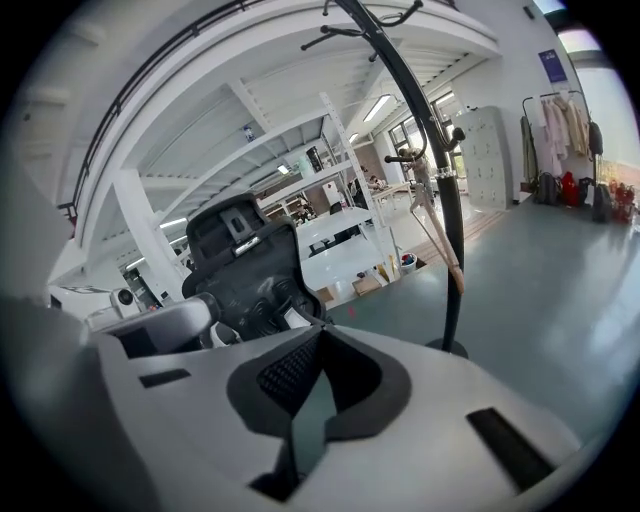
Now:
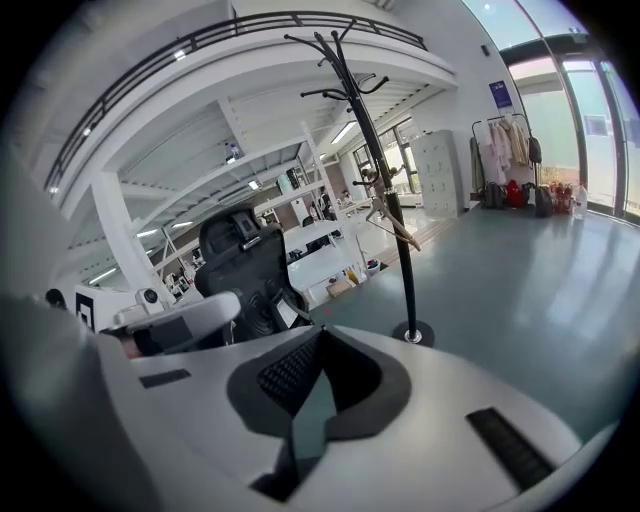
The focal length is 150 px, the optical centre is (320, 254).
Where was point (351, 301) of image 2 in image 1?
[378, 303]
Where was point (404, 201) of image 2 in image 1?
hidden
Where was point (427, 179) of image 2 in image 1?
[473, 162]
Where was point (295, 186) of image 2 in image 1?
[317, 168]
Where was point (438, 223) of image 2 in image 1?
[484, 215]
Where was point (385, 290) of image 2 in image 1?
[418, 294]
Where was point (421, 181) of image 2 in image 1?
[466, 164]
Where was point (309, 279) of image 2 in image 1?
[336, 272]
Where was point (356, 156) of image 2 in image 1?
[392, 135]
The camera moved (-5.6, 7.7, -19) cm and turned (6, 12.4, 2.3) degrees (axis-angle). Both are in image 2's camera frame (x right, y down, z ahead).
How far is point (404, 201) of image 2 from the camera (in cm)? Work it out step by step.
Same point in image 1: hidden, so can't triangulate
Depth ≈ 439.0 cm
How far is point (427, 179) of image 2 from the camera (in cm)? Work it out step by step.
Same point in image 1: (473, 162)
Lens distortion: too large to triangulate
Depth ≈ 286.8 cm
